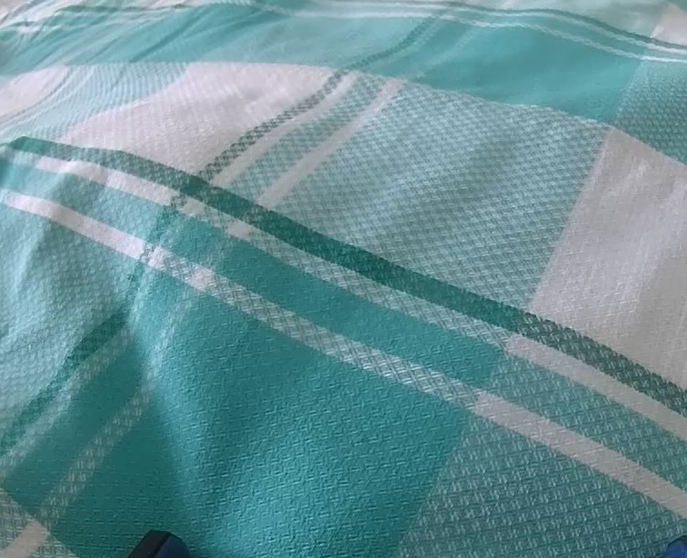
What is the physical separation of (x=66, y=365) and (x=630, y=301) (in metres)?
0.14

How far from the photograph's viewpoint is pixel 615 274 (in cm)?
12.6

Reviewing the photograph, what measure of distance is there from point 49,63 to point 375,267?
29.9 cm

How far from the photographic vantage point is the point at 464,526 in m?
0.09

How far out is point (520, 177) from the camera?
148 millimetres

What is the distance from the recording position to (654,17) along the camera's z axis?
228 mm

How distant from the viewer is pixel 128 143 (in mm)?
183

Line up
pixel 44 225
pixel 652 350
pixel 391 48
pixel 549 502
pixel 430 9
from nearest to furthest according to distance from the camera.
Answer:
pixel 549 502, pixel 652 350, pixel 44 225, pixel 391 48, pixel 430 9

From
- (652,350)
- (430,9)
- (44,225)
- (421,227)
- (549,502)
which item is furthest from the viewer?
(430,9)

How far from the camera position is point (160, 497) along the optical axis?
3.97 inches

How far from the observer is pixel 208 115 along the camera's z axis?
18.7 centimetres

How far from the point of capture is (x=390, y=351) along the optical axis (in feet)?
0.38

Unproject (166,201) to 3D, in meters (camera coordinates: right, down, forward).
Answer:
(-0.052, -0.024, 0.159)

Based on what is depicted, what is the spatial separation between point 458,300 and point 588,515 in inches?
2.22

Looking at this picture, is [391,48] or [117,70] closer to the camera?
[391,48]

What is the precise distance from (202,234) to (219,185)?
19 millimetres

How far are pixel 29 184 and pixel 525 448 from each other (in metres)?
0.18

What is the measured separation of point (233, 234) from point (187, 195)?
24 mm

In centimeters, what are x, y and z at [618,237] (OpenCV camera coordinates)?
(7.1, -1.3, 13.4)

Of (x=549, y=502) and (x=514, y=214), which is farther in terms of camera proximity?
(x=514, y=214)

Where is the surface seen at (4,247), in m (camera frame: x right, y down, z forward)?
(-0.111, -0.015, 0.160)

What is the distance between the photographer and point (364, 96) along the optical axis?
0.595ft

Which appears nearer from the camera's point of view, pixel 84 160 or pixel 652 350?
pixel 652 350
